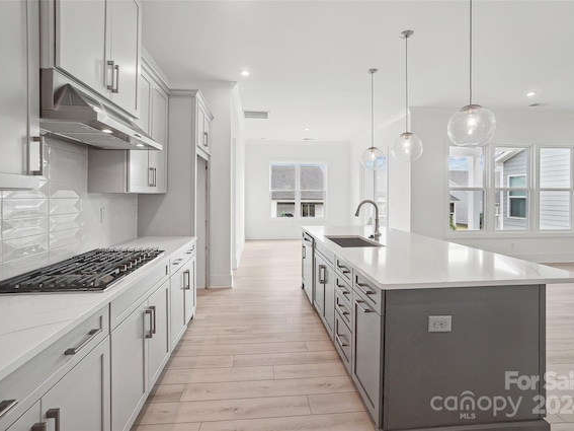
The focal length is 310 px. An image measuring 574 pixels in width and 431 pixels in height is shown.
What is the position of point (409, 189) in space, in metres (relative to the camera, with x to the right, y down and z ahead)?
(2.37, -0.51, 6.10)

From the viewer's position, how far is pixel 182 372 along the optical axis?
2311 millimetres

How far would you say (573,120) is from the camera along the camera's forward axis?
6.47 metres

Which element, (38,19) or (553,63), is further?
(553,63)

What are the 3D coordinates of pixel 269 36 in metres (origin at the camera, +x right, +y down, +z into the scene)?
(-0.18, -1.89, 3.31)

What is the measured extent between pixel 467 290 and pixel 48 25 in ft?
7.47

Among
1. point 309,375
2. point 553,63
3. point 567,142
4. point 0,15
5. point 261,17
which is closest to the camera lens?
point 0,15

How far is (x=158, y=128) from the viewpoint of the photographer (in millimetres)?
3117

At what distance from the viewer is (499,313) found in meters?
1.63

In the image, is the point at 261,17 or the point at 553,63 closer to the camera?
the point at 261,17

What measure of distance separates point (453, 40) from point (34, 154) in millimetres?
3881

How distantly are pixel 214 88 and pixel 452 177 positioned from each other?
16.1 ft

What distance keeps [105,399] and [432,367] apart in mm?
1532

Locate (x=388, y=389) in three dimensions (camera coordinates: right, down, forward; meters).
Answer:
(0.51, 0.88, 1.59)

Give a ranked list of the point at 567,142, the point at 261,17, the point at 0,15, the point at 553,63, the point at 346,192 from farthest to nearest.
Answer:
the point at 346,192
the point at 567,142
the point at 553,63
the point at 261,17
the point at 0,15

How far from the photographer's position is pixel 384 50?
3616 millimetres

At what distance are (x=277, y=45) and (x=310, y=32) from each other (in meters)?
0.43

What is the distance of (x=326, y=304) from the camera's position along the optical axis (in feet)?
9.47

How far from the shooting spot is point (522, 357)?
1.65 metres

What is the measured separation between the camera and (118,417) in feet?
4.74

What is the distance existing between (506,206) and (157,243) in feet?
22.5

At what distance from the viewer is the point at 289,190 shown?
959 centimetres

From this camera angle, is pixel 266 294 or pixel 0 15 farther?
pixel 266 294
